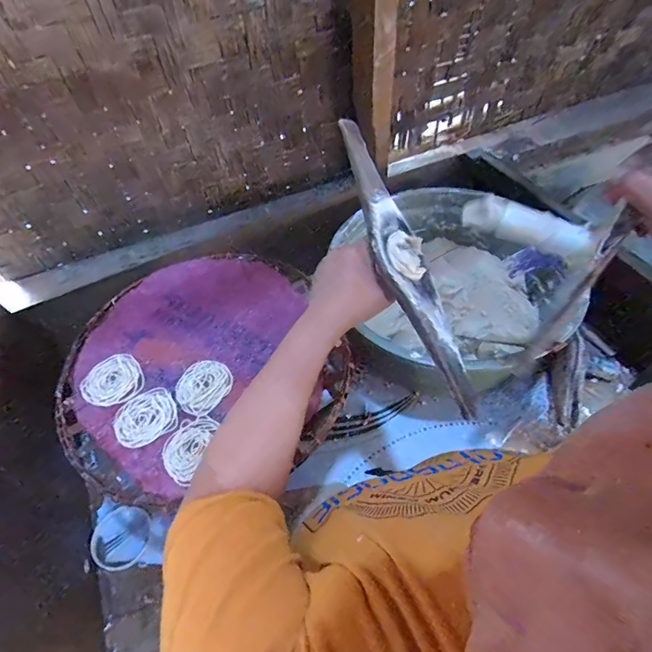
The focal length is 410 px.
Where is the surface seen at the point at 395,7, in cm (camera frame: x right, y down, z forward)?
(10.7, -49.4, 63.4)

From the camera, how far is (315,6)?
671mm

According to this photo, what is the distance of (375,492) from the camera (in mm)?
340

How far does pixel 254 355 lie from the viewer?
0.57m

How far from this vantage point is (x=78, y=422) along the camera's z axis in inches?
20.37

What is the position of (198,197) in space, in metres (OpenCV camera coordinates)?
(-0.272, -0.273, 0.867)

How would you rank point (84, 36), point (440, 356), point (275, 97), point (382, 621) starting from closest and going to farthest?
point (382, 621) → point (440, 356) → point (84, 36) → point (275, 97)

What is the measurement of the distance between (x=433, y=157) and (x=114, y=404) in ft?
3.08

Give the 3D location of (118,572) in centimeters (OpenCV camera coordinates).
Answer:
(-30.8, 36.5, 60.5)

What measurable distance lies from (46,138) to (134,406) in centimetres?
48.6

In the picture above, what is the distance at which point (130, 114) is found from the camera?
693 mm

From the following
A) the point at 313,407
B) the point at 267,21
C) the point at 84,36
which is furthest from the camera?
the point at 267,21

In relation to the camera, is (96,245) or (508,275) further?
(96,245)

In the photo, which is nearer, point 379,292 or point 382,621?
point 382,621

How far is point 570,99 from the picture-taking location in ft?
2.84

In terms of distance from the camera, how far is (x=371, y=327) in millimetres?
618

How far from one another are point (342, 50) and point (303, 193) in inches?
12.07

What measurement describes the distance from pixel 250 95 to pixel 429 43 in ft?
1.20

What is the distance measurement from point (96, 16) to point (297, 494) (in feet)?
2.46

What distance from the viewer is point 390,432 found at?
2.293ft

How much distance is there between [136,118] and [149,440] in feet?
1.79

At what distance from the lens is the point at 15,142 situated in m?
0.66

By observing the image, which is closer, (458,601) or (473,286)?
(458,601)
